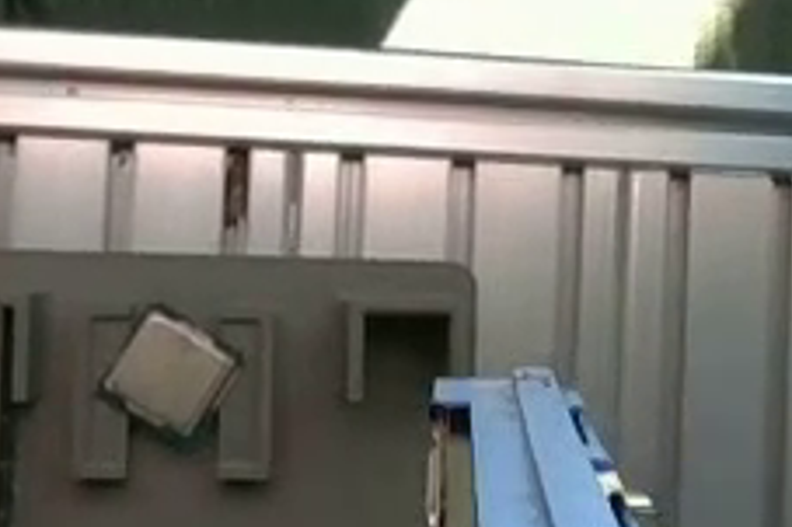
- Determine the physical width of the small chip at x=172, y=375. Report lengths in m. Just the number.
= 0.036
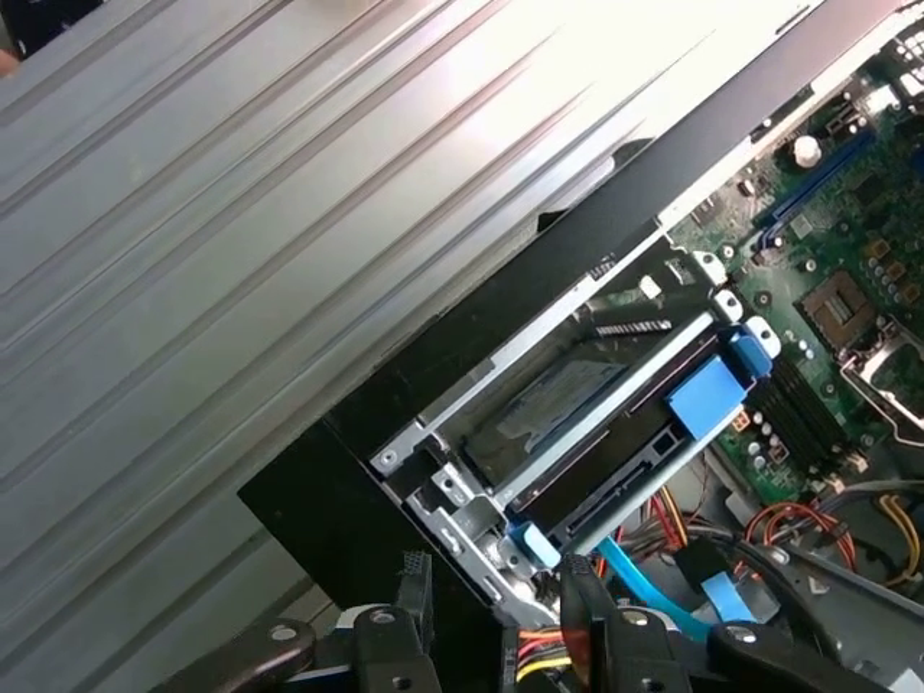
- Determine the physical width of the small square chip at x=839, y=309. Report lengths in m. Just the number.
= 0.040
